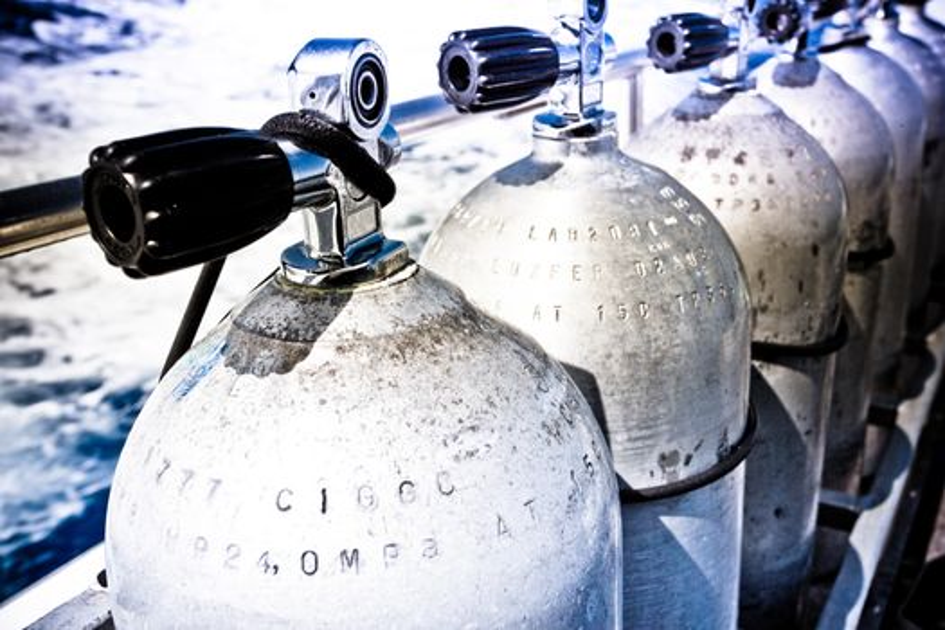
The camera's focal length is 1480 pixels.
Question: Measure the black rubber knob at [184, 197] to the tank neck at [575, 144], straight line. [cm] Use a full sentence.
Answer: A string stretched from the black rubber knob at [184, 197] to the tank neck at [575, 144] would measure 28.5 centimeters.

Question: So how far away from us is the tank neck at [575, 144] in this picture? [cm] Use a full sentence.
Answer: The tank neck at [575, 144] has a depth from the camera of 73.2 centimeters.

Question: From the camera's point of view, how much farther is the surface at [825, 87] than the black rubber knob at [184, 197]? [cm] Use a full sentence.
Answer: The camera's distance to the surface at [825, 87] is greater than its distance to the black rubber knob at [184, 197] by 53.1 centimeters.

